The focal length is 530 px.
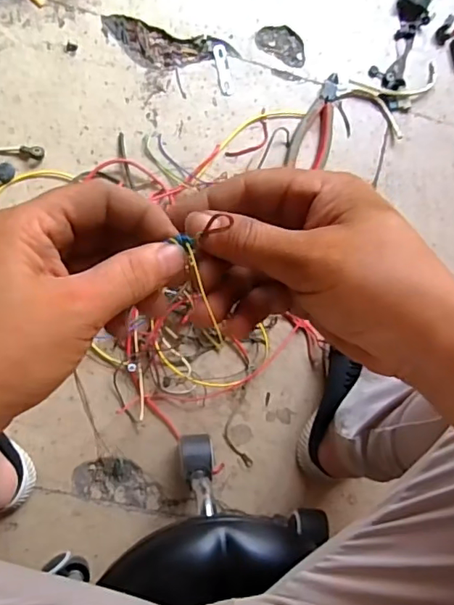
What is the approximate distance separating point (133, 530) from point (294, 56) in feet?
2.144

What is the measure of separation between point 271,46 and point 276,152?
14.3cm

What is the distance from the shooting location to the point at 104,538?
25.27 inches

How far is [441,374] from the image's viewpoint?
223 millimetres

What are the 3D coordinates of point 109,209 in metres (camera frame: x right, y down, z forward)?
(-0.051, -0.040, 0.226)

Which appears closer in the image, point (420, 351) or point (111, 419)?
point (420, 351)

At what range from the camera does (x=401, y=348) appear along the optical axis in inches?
8.70

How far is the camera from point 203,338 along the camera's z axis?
26.49 inches

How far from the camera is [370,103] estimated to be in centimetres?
73.4

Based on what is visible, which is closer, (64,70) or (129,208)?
(129,208)

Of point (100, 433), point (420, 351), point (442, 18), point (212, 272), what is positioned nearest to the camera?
point (420, 351)

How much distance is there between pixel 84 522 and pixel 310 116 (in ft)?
1.963

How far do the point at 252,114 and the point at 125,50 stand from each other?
182mm

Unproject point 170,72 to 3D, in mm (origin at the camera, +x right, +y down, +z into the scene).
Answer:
(-74, -296, 691)

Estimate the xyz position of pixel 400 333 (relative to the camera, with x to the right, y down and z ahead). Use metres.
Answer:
(0.069, 0.013, 0.216)

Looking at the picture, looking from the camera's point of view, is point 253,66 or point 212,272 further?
point 253,66

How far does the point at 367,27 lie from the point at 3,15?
18.74 inches

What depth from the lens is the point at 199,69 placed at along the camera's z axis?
2.293 feet

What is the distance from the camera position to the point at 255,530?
503 millimetres

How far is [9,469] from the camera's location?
1.906ft

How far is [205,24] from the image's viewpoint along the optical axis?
0.700 metres

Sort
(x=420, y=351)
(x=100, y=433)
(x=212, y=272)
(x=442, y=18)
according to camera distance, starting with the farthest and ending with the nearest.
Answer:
(x=442, y=18)
(x=100, y=433)
(x=212, y=272)
(x=420, y=351)

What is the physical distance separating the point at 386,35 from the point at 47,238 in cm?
69.6
